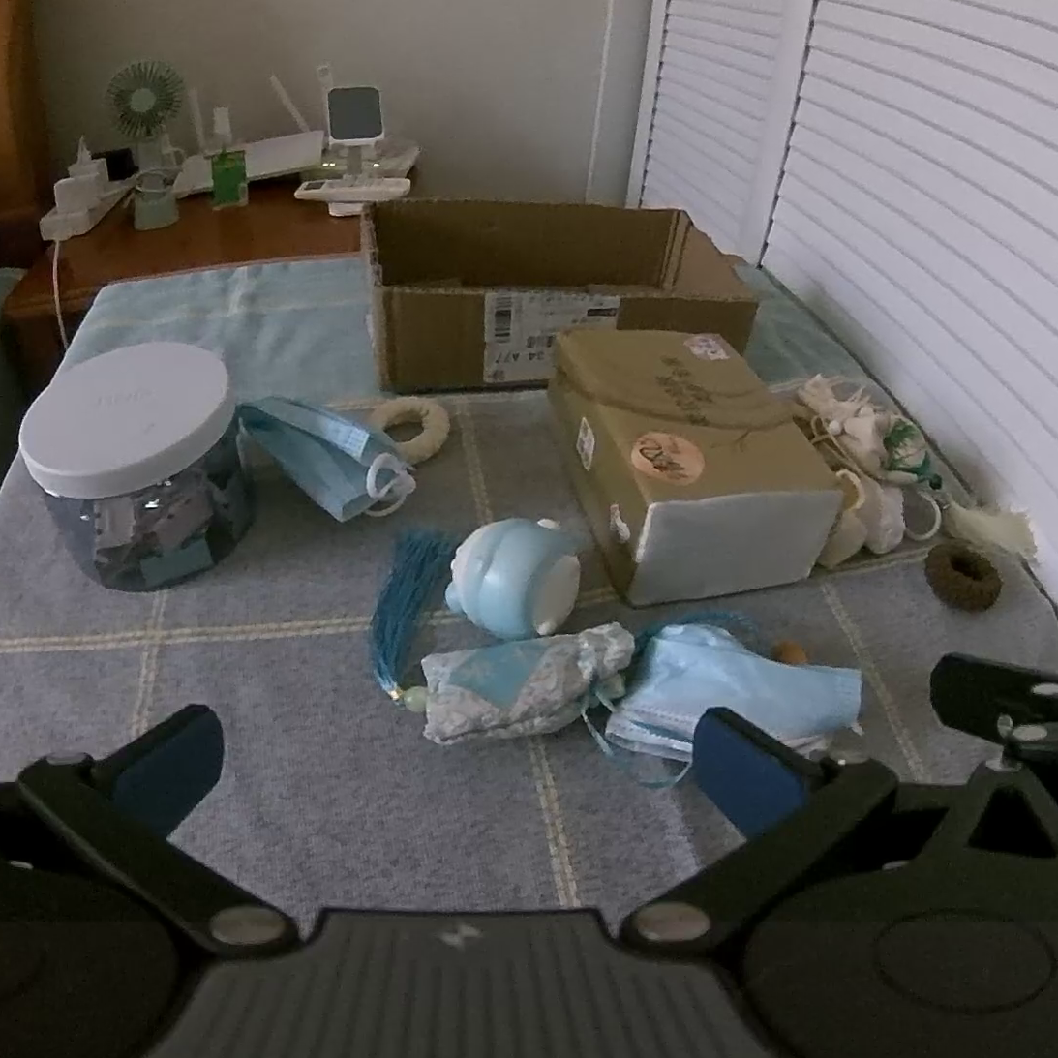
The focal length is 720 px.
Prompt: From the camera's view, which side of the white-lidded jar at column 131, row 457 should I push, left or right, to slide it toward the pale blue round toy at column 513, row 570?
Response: Left

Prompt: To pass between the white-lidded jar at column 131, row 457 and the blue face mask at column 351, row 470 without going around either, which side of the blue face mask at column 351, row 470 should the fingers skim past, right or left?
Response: Left

